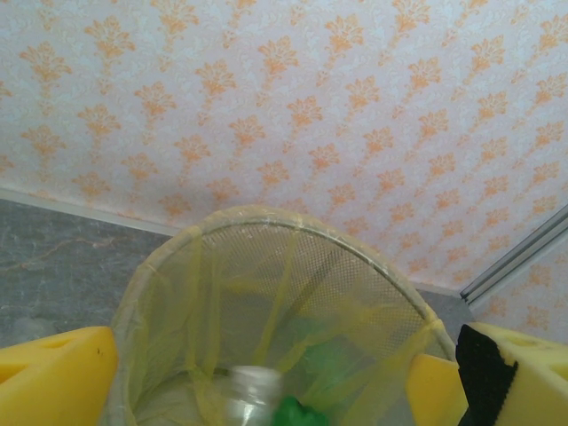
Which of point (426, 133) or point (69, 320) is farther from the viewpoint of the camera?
point (426, 133)

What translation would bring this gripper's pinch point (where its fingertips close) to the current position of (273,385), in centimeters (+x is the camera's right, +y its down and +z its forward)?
(-0.9, 18.3, 34.7)

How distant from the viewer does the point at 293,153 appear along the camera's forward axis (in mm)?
594

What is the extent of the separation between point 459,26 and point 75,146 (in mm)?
596

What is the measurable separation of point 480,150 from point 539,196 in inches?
8.46

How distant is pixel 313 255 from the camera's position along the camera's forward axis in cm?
34.4

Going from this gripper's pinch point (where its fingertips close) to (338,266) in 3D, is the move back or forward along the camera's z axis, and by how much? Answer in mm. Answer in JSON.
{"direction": "forward", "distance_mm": 253}

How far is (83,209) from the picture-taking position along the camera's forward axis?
60.0cm

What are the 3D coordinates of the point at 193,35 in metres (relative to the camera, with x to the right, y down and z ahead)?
(-0.113, -0.235, 0.458)

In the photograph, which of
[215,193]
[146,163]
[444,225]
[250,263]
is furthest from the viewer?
[444,225]

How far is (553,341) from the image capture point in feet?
2.39

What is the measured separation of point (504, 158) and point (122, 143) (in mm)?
675

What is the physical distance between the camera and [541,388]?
6.3cm

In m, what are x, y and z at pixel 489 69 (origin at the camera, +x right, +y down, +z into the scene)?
(0.321, -0.221, 0.529)

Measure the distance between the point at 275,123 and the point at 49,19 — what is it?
1.054ft

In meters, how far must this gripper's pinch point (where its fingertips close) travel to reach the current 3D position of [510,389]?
0.05

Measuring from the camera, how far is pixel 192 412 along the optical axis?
1.413 feet

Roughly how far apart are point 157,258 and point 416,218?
61.7 centimetres

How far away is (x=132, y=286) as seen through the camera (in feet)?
0.70

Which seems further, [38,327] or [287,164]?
[287,164]

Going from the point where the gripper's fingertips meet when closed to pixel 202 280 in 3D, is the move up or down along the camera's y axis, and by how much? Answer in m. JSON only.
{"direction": "down", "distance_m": 0.022}

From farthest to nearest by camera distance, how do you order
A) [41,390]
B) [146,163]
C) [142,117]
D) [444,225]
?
1. [444,225]
2. [146,163]
3. [142,117]
4. [41,390]

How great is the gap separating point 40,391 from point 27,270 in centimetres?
51.2

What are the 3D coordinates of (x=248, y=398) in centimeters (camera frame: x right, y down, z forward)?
(-4.0, 24.2, 45.6)

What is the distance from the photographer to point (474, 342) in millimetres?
85

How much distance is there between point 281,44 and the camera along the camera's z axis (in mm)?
477

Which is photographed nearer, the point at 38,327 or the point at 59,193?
the point at 38,327
